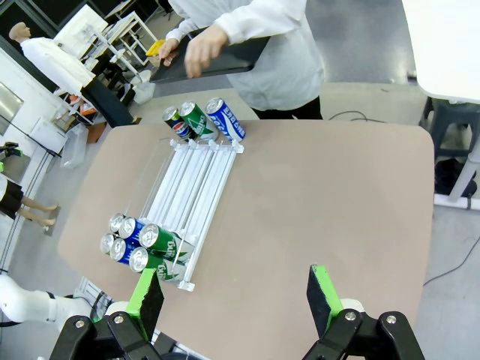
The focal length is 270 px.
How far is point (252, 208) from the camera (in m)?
0.61
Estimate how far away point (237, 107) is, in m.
2.16
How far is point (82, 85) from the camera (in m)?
1.95
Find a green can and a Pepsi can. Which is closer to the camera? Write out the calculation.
Green can: at (162, 241), depth ≈ 52.5 cm
Pepsi can: at (170, 116), depth ≈ 72.1 cm
Compare the depths: 52.5 < 72.1
Closer to the camera: green can
